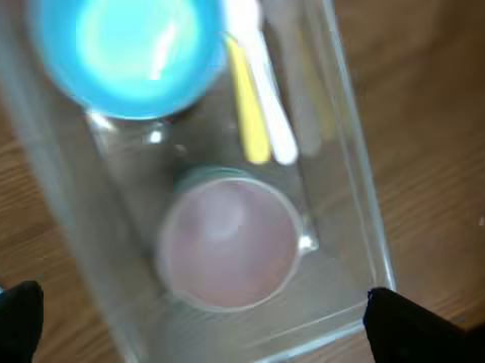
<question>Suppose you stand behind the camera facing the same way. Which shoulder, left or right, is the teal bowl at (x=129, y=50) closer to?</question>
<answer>left</answer>
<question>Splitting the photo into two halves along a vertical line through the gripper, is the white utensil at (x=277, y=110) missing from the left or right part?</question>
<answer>left</answer>
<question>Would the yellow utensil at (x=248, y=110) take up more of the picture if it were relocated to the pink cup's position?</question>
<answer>yes</answer>
